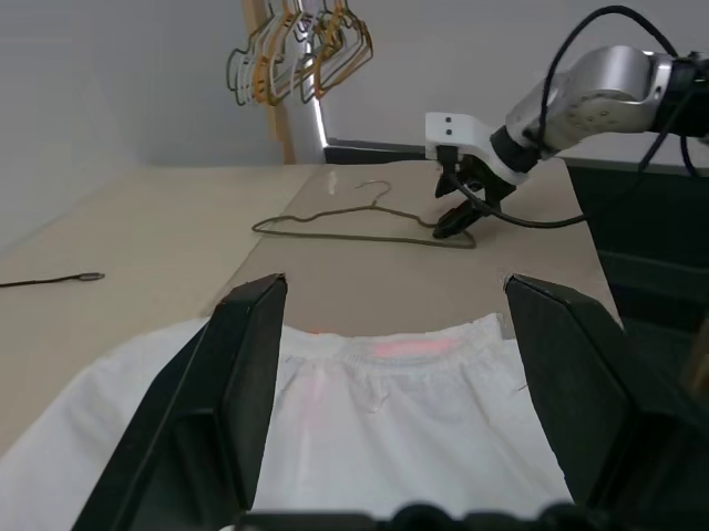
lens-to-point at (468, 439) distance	28.1 centimeters
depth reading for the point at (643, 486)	6.5 centimeters
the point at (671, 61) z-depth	34.6 centimeters
